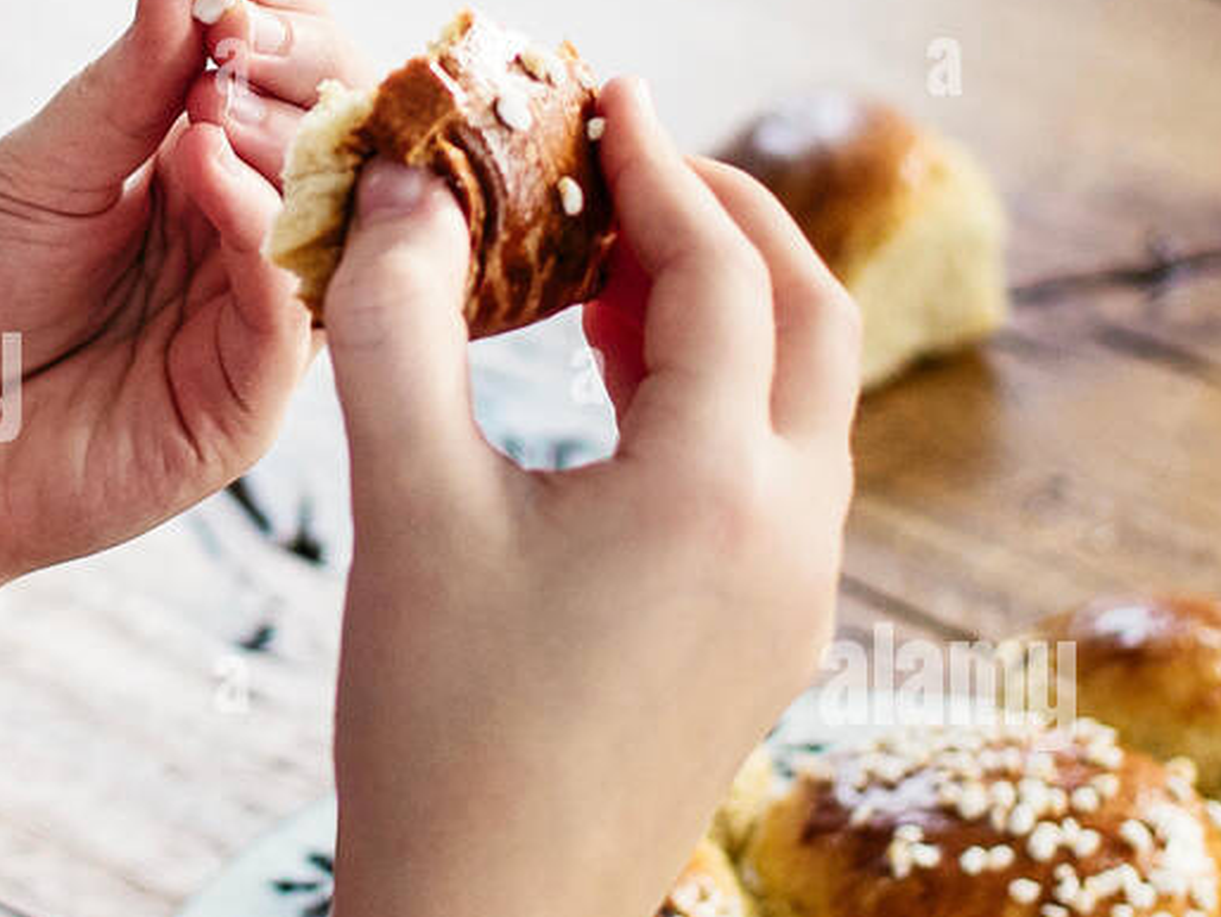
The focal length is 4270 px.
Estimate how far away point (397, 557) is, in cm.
68.8
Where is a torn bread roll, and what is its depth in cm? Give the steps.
Position in the image: (481, 157)
Opposite edges: (286, 157), (604, 181)
Size in pixels = √((604 − 286)² + (181 − 157)²) = 319 px
Actual size ≈ 5.7 cm
Distance from the camera = focal length × actual size ÷ size in pixels = 4270 × 5.7 ÷ 319 = 76.3 cm
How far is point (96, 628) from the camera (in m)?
1.094
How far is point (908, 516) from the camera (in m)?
1.182
